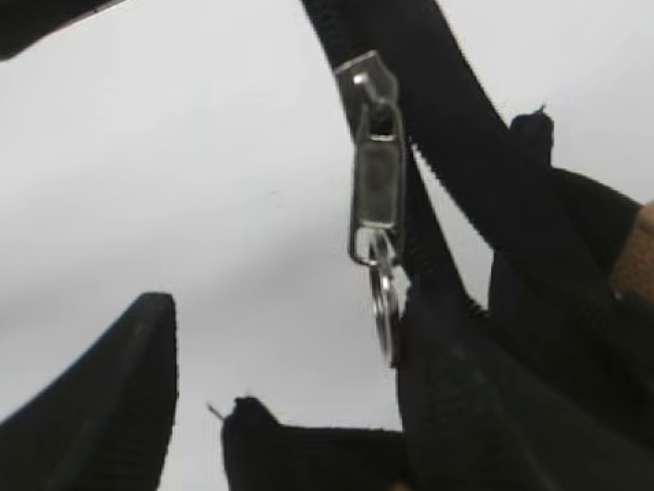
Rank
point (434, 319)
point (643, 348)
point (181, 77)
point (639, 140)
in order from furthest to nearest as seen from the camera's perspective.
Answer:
point (181, 77) → point (639, 140) → point (643, 348) → point (434, 319)

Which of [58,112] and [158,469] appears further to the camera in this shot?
[58,112]

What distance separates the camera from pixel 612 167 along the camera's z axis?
345 millimetres

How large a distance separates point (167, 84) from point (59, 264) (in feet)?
0.488

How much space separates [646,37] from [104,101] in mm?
350

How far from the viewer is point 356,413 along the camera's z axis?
316 mm

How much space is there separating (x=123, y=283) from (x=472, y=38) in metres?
0.257

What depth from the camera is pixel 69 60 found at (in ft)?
1.667

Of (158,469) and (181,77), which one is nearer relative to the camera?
(158,469)

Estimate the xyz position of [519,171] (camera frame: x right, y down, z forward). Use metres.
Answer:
(0.039, -0.015, 0.140)

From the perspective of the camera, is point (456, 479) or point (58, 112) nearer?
point (456, 479)

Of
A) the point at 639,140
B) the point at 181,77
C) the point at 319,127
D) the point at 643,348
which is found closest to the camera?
the point at 643,348

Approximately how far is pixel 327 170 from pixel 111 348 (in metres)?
0.303

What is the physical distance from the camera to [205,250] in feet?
1.257

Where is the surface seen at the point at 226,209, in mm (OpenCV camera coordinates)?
(-60, -21, 394)

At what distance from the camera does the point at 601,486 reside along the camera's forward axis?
67mm

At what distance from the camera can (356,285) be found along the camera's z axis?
1.146ft

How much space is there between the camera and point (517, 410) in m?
0.082

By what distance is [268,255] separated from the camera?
371 mm

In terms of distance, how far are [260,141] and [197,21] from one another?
141 millimetres

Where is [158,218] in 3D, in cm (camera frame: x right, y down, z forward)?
(-10.3, -1.7, 40.4)

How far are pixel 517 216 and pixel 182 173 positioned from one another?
1.008ft

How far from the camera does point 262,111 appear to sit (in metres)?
0.429
